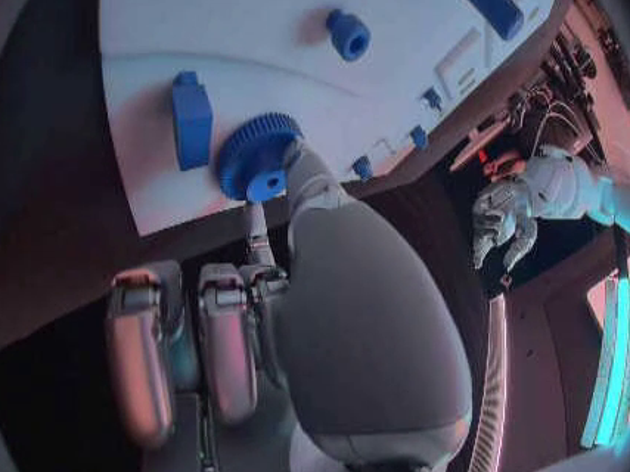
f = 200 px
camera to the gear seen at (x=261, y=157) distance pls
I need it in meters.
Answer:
It's roughly 0.109 meters from the lens.
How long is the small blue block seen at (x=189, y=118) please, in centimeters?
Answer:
It's 3.1 centimeters long.
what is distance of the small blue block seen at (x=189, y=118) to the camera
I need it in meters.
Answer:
Roughly 0.051 meters from the viewpoint.
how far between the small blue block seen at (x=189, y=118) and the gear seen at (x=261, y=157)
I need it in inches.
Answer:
Looks like 2.3 inches.
